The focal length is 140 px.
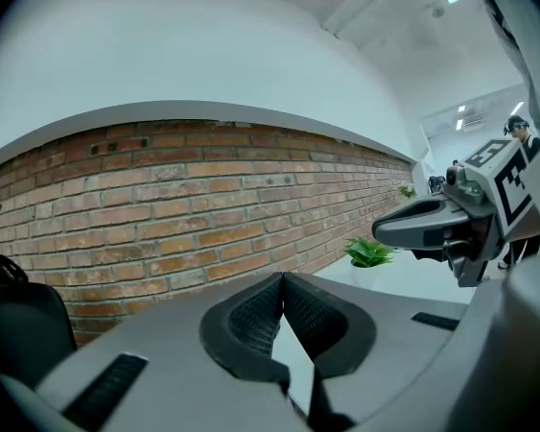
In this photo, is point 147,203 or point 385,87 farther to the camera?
point 385,87

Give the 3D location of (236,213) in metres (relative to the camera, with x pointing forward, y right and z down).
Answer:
(0.517, -0.121, -0.008)

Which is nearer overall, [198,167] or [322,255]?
[198,167]

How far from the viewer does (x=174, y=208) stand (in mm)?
432

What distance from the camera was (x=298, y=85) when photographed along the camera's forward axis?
475 millimetres

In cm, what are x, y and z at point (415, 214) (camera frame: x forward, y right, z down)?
(12.4, 17.1, 0.2)

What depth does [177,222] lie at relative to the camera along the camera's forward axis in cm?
43.6

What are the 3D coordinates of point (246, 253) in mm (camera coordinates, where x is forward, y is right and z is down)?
(529, -85, 140)

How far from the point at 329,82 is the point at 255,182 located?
0.709 meters

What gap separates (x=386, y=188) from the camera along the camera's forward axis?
3.486ft

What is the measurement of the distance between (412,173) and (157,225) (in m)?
2.982

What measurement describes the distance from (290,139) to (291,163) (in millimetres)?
125

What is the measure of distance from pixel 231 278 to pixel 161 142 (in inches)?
21.27

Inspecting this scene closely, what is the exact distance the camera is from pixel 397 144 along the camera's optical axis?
3.281 feet

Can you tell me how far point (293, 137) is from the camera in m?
0.632

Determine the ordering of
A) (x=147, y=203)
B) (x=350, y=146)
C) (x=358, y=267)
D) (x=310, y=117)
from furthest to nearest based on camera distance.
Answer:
(x=350, y=146)
(x=310, y=117)
(x=358, y=267)
(x=147, y=203)

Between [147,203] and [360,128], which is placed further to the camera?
[360,128]

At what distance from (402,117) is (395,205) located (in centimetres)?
131.7

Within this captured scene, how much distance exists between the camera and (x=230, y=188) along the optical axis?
1.678 feet

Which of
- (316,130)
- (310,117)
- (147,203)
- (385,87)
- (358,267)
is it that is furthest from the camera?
(385,87)

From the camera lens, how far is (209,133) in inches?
18.81

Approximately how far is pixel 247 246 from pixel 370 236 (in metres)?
0.867

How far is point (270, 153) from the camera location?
0.580 meters
